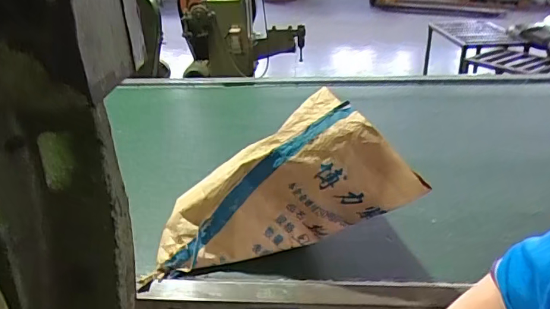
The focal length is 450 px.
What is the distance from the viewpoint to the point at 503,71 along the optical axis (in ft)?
8.50

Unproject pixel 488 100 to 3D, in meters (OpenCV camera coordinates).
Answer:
(0.675, -0.170, 1.431)

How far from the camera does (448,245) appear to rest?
858 mm

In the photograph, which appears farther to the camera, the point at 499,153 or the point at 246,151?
the point at 499,153

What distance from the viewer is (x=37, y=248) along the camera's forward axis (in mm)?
169

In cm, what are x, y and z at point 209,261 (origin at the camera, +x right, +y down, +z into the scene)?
(-11.6, 18.8, 79.9)

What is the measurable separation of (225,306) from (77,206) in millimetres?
613

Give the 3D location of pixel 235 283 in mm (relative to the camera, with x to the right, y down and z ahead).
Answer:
(-66, 216, 758)

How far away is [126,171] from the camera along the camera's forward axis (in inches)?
42.28

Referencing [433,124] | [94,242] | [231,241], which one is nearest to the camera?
[94,242]

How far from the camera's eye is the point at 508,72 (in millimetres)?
2579

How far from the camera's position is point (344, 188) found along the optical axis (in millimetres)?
753

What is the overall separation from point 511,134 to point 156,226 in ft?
3.58

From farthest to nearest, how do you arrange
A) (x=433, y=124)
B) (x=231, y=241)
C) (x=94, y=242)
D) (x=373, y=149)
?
(x=433, y=124) > (x=231, y=241) > (x=373, y=149) > (x=94, y=242)

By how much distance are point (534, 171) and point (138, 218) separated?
111.8cm

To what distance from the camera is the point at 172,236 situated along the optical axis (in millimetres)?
824

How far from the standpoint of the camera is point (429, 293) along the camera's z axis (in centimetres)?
73.0

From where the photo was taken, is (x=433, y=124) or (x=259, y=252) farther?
(x=433, y=124)

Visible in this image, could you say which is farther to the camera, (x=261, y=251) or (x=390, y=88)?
(x=390, y=88)

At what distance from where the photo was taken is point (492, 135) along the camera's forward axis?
54.15 inches

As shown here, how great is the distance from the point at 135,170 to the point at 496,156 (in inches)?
40.48

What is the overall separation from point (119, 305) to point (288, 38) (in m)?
2.35

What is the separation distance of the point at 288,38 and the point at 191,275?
1828 mm
